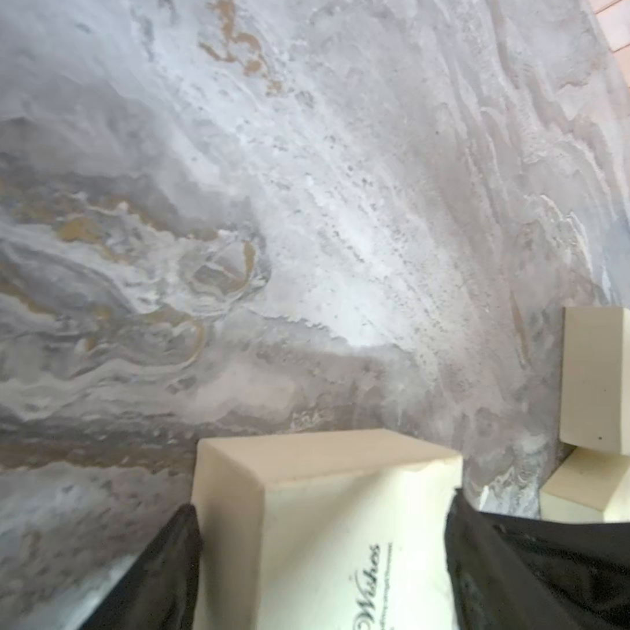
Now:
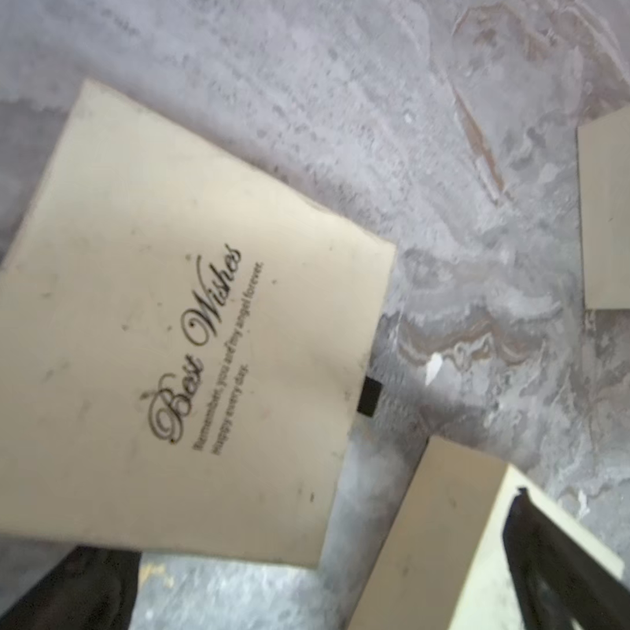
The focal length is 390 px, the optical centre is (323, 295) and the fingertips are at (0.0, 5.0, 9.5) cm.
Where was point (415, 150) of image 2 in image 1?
[488, 333]
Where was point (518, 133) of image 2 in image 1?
[537, 314]
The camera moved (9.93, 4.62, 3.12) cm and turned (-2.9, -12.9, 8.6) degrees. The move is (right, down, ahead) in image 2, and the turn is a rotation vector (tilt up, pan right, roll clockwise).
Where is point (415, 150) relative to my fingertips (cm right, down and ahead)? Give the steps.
In image 1: (488, 333)
Lens distortion: small
Without the rotation = (488, 333) rotated by (2.9, 12.9, -8.6) degrees = (607, 281)
Disparity in x = 607 - 415 = 192 px
Pixels from centre = 607 - 323 = 284 px
Depth = (focal length * move right - pixels from centre * move ahead) / disparity = (390 * 9.93 - 284 * 3.12) / 192 = (3872.7 - 886.08) / 192 = 2986.62 / 192 = 15.6 cm
Right of the camera ≈ 3.7 cm
Down from the camera ≈ -5.4 cm
Offset = (right, down, depth) - fingertips = (3.7, -5.4, 15.6) - (0.0, 5.0, 9.5) = (3.7, -10.4, 6.1) cm
Between the fingers? no
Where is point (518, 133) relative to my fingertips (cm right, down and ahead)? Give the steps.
In image 1: (537, 314)
Lens distortion: small
Without the rotation = (537, 314) rotated by (2.9, 12.9, -8.6) degrees = (669, 251)
Disparity in x = 669 - 518 = 151 px
Pixels from centre = 669 - 323 = 346 px
Depth = (focal length * move right - pixels from centre * move ahead) / disparity = (390 * 9.93 - 346 * 3.12) / 151 = (3872.7 - 1079.52) / 151 = 2793.18 / 151 = 18.5 cm
Right of the camera ≈ 9.3 cm
Down from the camera ≈ -7.2 cm
Offset = (right, down, depth) - fingertips = (9.3, -7.2, 18.5) - (0.0, 5.0, 9.5) = (9.3, -12.2, 9.0) cm
Between the fingers? no
